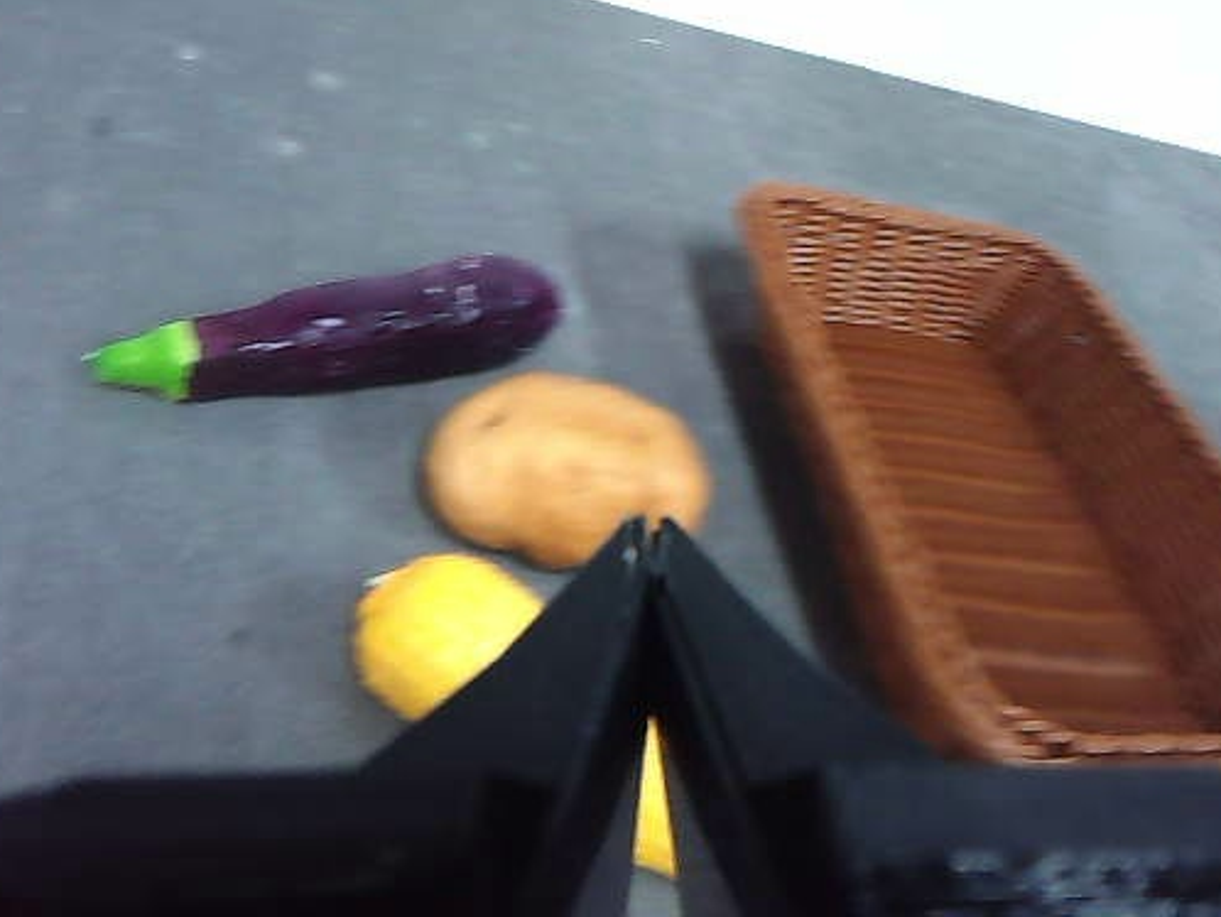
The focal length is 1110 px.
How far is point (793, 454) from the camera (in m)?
0.476
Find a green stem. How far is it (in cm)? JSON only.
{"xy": [150, 361], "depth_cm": 36.2}
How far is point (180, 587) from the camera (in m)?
0.324
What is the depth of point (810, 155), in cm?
71.8
